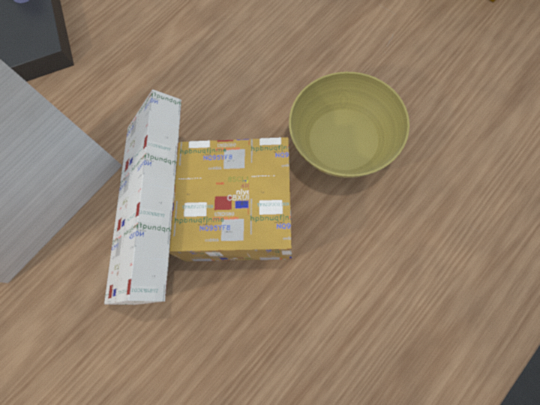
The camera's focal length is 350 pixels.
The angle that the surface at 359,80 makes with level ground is 73°.
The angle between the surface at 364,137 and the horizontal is 0°.
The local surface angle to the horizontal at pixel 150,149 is 39°.
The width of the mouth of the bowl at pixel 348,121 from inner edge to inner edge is 102 mm.
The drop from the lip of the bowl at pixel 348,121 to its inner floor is 32 mm.
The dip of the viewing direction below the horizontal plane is 71°.
